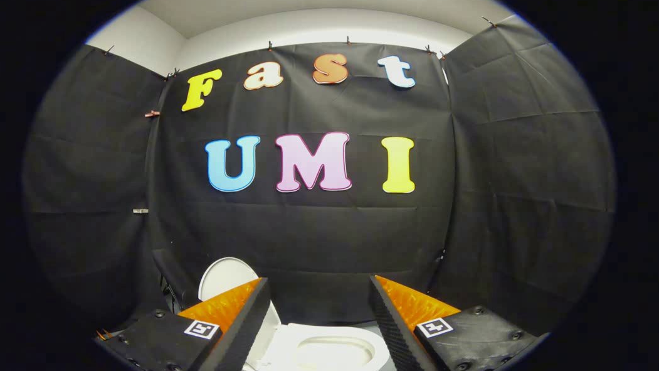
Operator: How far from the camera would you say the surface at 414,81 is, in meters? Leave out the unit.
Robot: 0.949
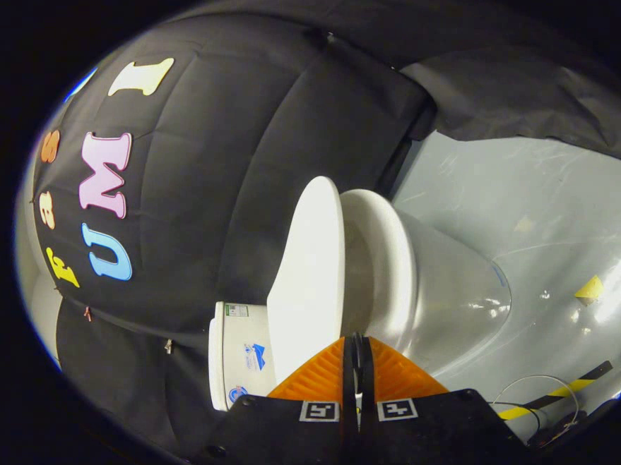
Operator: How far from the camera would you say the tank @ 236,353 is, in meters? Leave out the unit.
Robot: 0.470
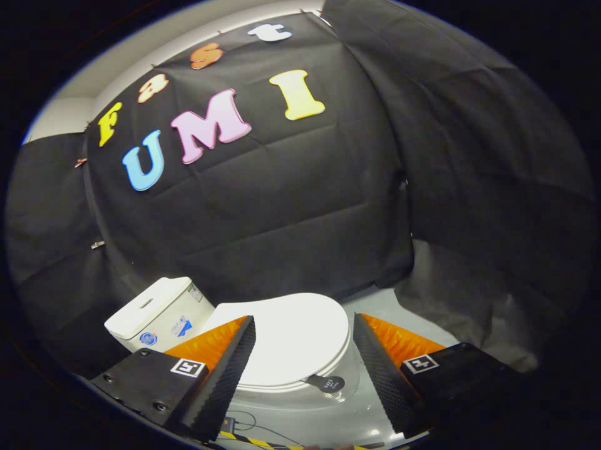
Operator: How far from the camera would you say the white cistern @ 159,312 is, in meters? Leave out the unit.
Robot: 0.408
